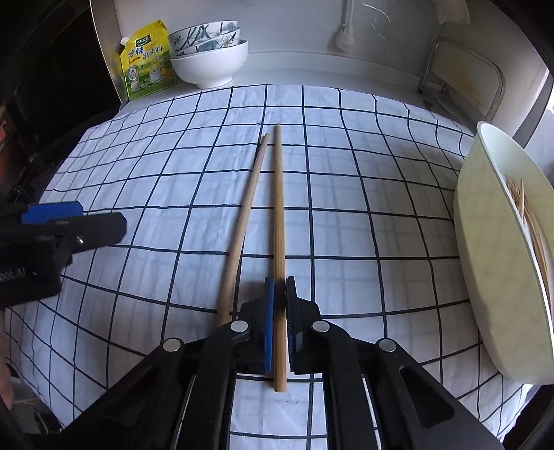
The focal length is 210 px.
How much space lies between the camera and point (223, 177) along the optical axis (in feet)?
0.570

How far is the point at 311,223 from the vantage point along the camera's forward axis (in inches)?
5.92

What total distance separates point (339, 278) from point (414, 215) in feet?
0.301

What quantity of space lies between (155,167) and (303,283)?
184 millimetres

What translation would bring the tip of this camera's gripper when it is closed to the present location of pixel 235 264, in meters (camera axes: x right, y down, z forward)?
(-0.028, -0.018, 0.005)

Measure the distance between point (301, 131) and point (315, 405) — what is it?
0.238m

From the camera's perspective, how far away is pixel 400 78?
1.019 ft

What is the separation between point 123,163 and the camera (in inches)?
7.76

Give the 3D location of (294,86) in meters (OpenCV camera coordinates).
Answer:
(0.021, -0.192, 0.223)

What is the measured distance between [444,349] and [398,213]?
0.114 metres

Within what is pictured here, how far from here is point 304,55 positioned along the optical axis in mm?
306

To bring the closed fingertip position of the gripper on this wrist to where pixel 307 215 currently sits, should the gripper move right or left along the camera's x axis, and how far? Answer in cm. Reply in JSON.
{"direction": "right", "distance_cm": 2.1}

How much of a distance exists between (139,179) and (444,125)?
38.4cm

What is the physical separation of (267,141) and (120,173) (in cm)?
17.2

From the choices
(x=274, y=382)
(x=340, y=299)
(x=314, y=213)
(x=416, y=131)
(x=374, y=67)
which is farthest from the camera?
(x=374, y=67)

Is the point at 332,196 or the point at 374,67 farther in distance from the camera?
the point at 374,67

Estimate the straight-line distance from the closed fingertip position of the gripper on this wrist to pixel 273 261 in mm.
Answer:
22

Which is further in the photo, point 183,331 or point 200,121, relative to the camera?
point 200,121

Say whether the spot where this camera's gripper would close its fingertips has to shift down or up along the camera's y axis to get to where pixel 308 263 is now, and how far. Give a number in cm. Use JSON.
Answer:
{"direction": "up", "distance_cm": 1.9}

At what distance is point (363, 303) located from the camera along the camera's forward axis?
0.121 m

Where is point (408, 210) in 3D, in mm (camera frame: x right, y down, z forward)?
(110, -22, 156)

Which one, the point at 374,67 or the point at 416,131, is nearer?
the point at 416,131

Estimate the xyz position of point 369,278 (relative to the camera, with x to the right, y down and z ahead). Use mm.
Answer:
(60, 28, 129)

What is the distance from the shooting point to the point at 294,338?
0.245ft

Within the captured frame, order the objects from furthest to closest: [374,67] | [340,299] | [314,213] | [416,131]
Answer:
[374,67], [416,131], [314,213], [340,299]

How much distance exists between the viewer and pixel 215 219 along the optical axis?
15.3 centimetres

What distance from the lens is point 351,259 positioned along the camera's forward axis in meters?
0.136
